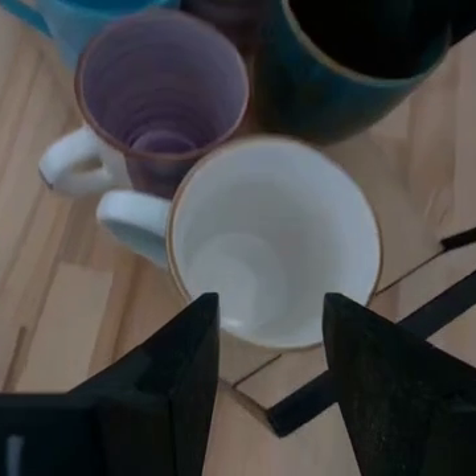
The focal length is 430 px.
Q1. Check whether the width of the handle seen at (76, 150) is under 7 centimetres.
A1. Yes.

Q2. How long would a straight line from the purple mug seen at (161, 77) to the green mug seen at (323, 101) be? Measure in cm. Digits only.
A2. 9.7

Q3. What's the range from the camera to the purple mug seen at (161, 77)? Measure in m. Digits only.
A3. 0.256

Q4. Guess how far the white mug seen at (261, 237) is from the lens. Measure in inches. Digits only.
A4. 11.4

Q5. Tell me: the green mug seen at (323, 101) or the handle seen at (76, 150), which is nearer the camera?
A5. handle

